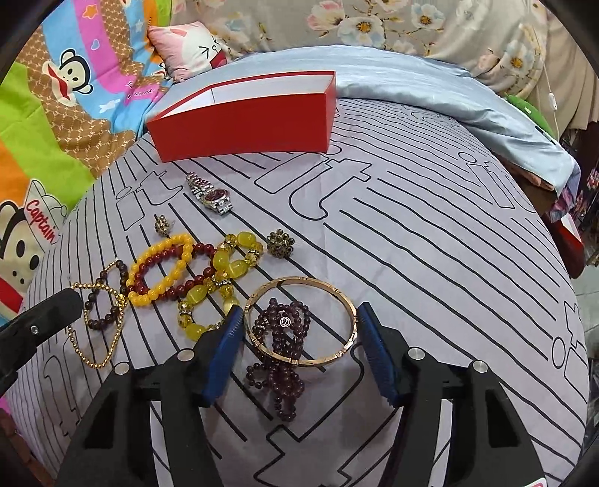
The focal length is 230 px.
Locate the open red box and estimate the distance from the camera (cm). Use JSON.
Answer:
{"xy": [243, 124], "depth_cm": 21.5}

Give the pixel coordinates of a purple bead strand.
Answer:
(285,378)

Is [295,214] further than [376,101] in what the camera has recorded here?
No

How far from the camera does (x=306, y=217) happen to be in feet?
0.564

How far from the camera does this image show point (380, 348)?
82mm

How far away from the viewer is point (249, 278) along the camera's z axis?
0.144m

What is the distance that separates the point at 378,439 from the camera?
0.080 metres

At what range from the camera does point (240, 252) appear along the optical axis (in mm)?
156

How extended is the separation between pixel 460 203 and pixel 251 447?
0.233m

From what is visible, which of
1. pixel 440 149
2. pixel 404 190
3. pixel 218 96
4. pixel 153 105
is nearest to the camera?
pixel 404 190

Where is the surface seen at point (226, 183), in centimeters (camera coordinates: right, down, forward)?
(-7.2, -6.6, 20.9)

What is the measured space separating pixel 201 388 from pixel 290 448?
5.9 cm

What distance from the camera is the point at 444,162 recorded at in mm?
208

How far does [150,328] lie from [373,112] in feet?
1.270

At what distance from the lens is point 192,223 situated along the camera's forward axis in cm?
18.0

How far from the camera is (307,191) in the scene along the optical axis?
0.190 m

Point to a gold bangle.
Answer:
[262, 347]

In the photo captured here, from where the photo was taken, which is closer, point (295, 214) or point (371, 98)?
point (295, 214)

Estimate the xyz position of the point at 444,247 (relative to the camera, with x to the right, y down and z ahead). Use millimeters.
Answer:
(102, -3, 143)

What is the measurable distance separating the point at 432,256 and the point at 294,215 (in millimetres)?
105
